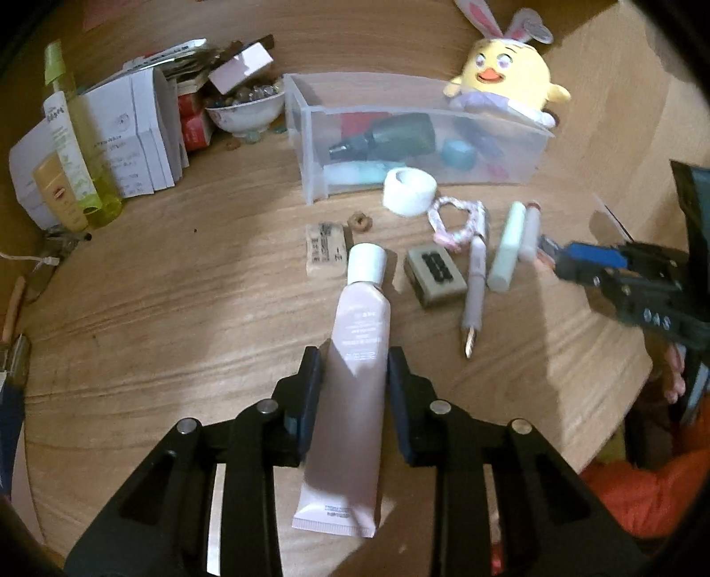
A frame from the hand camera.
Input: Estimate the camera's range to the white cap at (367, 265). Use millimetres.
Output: roughly 148mm
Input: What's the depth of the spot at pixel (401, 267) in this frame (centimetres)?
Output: roughly 17.0cm
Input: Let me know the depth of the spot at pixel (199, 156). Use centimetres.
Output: roughly 26.0cm
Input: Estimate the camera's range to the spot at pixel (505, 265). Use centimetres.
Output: roughly 15.8cm
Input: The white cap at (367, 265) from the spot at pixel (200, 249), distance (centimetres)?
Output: roughly 12.1cm
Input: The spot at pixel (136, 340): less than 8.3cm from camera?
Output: no
